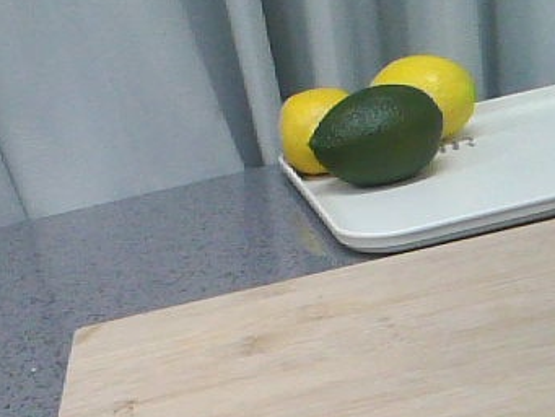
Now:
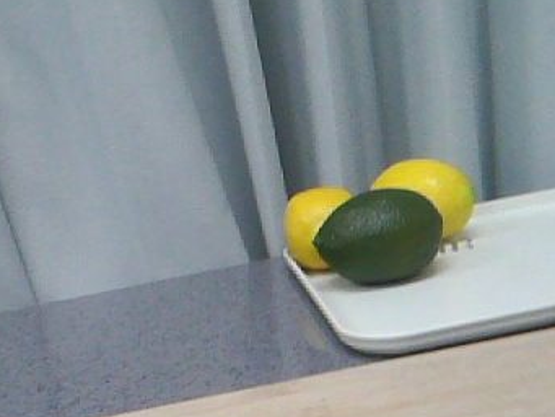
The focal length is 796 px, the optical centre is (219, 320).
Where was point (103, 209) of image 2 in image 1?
[91, 119]
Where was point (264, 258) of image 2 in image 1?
[259, 165]
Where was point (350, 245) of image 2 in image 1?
[347, 144]
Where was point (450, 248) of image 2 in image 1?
[450, 147]
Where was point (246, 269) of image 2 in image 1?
[241, 177]
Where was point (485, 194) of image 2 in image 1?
[487, 93]
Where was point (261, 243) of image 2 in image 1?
[256, 151]
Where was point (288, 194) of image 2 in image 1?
[283, 98]
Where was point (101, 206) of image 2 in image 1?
[89, 116]
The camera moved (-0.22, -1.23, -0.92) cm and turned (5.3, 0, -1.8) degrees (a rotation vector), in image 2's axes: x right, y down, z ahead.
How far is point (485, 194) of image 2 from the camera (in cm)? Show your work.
Match in image 1: (487, 93)
Lens distortion: small
With the camera's turn undone = (487, 93) rotated by (-5.3, 0, 1.8) degrees = (487, 179)
Disparity in y = 179 - 194 = -15 px
Pixels from centre = 179 - 320 = -141 px
Depth = (focal length · move down - pixels from centre · move ahead) / disparity = (796 · (-1.23) - (-141) · (-0.92)) / (-15) = (-979.08 - 129.72) / (-15) = -1108.8 / (-15) = 73.9 cm
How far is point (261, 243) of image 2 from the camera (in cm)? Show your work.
Match in image 1: (256, 151)
Lens distortion: small
With the camera's turn undone = (256, 151) rotated by (-5.3, 0, 1.8) degrees = (260, 228)
Disparity in y = 228 - 243 = -15 px
Pixels from centre = 228 - 320 = -92 px
Depth = (focal length · move down - pixels from centre · move ahead) / disparity = (796 · (-1.23) - (-92) · (-0.92)) / (-15) = (-979.08 - 84.64) / (-15) = -1063.72 / (-15) = 70.9 cm
